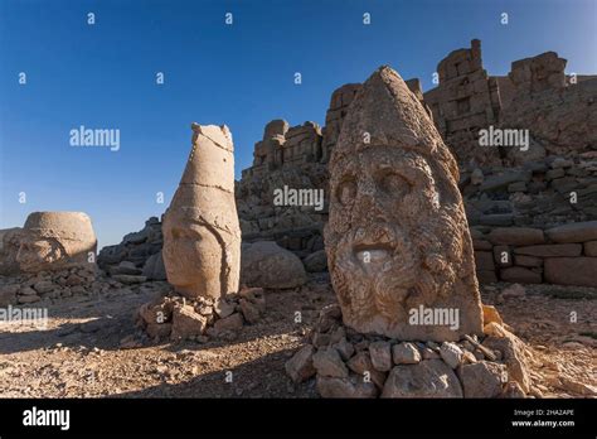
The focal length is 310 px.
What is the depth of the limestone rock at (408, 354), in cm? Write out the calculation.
Edges: (392, 354), (421, 354)
Actual size ≈ 18.4 cm
Apparent size = 421 - 392 = 29 px
Depth = focal length × actual size / apparent size = 310 × 18.4 / 29 = 196.7 cm
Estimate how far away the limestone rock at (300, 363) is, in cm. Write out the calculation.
Edges: (300, 347), (300, 383)
Actual size ≈ 26.9 cm
Apparent size = 383 - 347 = 36 px
Depth = focal length × actual size / apparent size = 310 × 26.9 / 36 = 231.6 cm
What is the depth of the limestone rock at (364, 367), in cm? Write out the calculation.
Edges: (350, 357), (384, 383)
Actual size ≈ 27.9 cm
Apparent size = √((384 - 350)² + (383 - 357)²) = 43 px
Depth = focal length × actual size / apparent size = 310 × 27.9 / 43 = 201.1 cm
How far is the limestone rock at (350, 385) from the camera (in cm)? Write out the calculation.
Edges: (316, 386), (376, 388)
Actual size ≈ 38.8 cm
Apparent size = √((376 - 316)² + (388 - 386)²) = 60 px
Depth = focal length × actual size / apparent size = 310 × 38.8 / 60 = 200.5 cm
